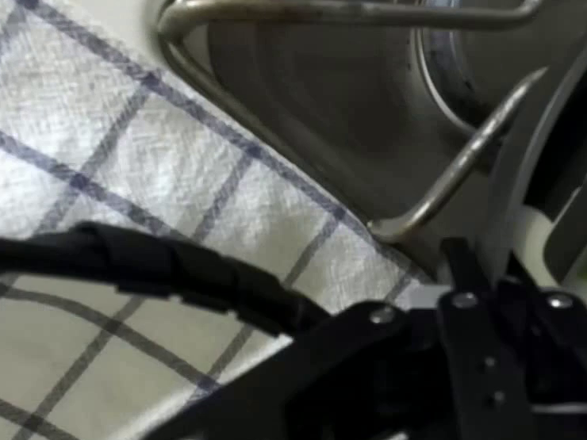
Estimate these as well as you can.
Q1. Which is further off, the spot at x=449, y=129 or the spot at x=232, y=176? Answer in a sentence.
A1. The farther one is the spot at x=449, y=129.

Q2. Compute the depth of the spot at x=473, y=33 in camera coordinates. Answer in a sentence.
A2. The depth is 22.2 cm.

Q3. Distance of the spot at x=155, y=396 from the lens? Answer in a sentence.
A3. It's 20.8 cm away.

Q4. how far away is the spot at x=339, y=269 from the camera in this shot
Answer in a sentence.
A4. I'd say 21.5 cm.

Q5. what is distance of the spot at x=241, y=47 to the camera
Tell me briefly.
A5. Somewhere near 20.9 cm.

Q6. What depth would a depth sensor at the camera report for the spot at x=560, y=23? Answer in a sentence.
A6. The depth is 23.3 cm.

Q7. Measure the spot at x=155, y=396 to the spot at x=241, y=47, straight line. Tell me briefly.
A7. Around 12.4 cm.

